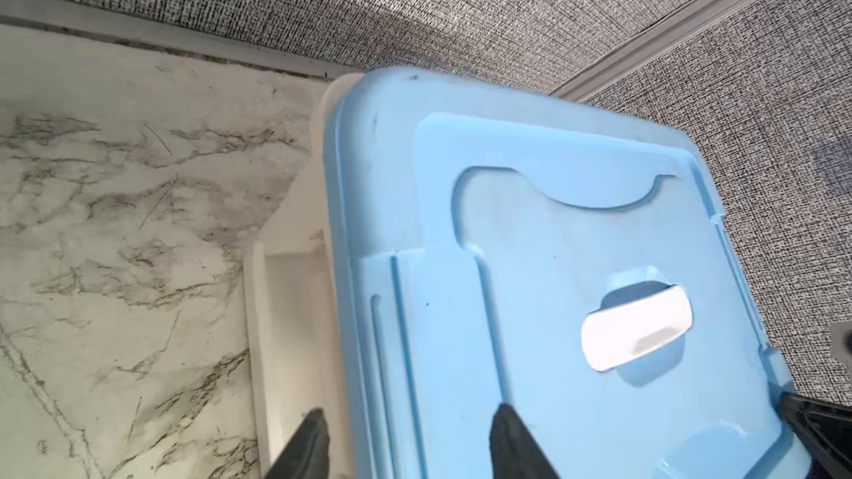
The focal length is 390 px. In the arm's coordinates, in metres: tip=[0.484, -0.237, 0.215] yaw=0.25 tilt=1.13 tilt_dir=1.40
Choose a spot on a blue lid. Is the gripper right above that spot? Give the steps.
Blue lid: at (521, 212)
Going straight down, the gripper lands at: (181, 436)
Gap right in the picture ≈ 0.068 m
Gap up in the picture ≈ 0.081 m
Picture right, in the arm's axes = (cos(yaw), sin(yaw)) = (cos(0.25), sin(0.25)) = (0.969, 0.247)
Picture up, in the arm's axes = (-sin(yaw), cos(yaw)) = (-0.247, 0.969)
Move = gap right × picture right + gap up × picture up = 0.068 × (0.969, 0.247) + 0.081 × (-0.247, 0.969) = (0.046, 0.095) m
Goal = tip + move = (0.484, -0.237) + (0.046, 0.095) = (0.530, -0.142) m
Distance to move = √(0.046² + 0.095²) = 0.106 m
Lined up (within 0.02 m)? 0.106 ≥ 0.02, so no
